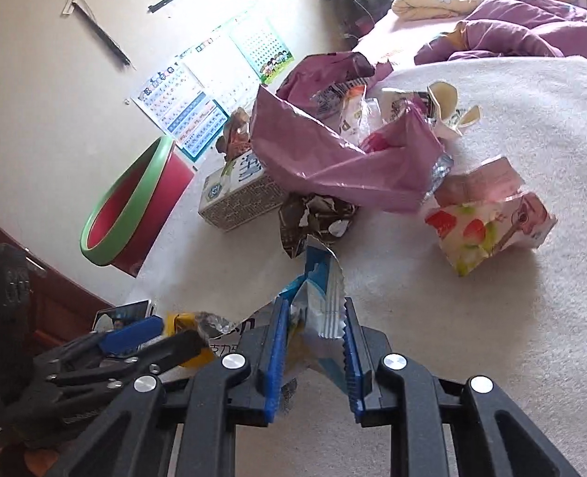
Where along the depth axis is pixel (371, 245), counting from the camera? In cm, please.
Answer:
18.8 centimeters
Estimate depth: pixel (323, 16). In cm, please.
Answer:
208.2 centimeters
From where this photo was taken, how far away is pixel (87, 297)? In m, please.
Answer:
1.218 meters
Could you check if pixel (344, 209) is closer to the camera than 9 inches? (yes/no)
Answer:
Yes
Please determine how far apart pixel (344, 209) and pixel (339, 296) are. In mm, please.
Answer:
69 millimeters
